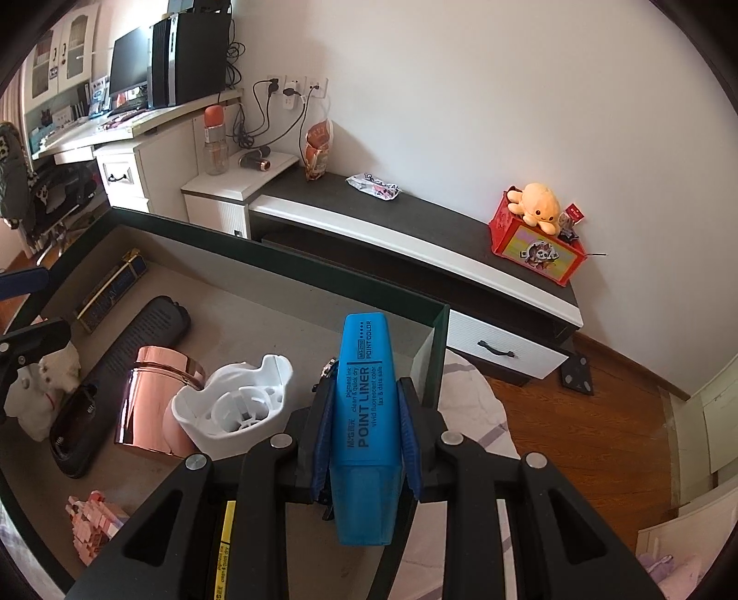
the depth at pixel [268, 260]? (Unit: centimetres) Maybe 16.0cm.
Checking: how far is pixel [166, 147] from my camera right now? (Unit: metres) I'd estimate 0.624m.
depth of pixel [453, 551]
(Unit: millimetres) Its depth is about 41mm.
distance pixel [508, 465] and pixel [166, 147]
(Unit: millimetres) roughly 1051mm
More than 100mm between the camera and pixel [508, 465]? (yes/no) no
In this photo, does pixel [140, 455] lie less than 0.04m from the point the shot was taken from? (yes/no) no
